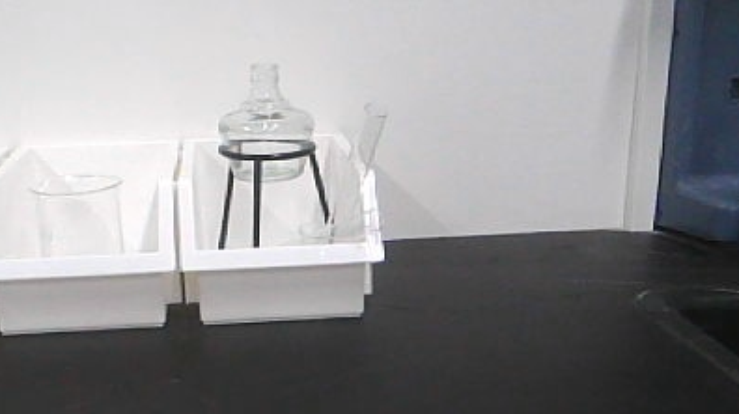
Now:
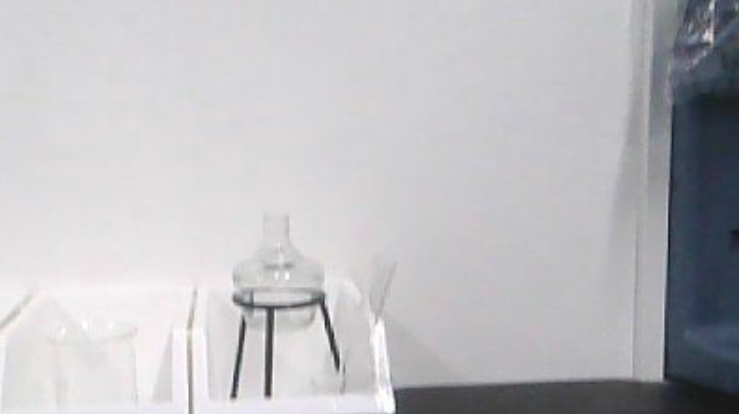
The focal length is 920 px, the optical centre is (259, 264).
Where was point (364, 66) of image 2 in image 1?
out of view
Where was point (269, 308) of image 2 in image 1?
[257, 159]
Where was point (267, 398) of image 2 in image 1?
[255, 247]
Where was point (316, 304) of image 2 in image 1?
[305, 156]
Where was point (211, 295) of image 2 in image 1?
[198, 148]
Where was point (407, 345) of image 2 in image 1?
[397, 197]
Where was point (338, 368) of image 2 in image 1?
[327, 218]
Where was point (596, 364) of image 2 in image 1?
[586, 217]
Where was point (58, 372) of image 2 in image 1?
[43, 222]
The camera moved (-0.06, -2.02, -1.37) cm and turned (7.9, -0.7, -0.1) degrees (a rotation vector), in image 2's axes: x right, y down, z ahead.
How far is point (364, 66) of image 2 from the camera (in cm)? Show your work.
Match in image 1: out of view, so can't triangulate
Depth ≈ 88.3 cm
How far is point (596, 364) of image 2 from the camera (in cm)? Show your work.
Match in image 1: (586, 217)
Lens distortion: small
Without the rotation = (586, 217) rotated by (-7.9, 0.7, 0.1) degrees = (600, 345)
Parallax in y = 345 - 364 = -19 px
Pixels from centre = 345 - 264 = 81 px
Depth = (focal length * move down - pixels from centre * move ahead) / parallax = (920 * (-2.02) - 81 * (-1.37)) / (-19) = (-1858.4 - (-110.97)) / (-19) = -1747.43 / (-19) = 92.0 cm
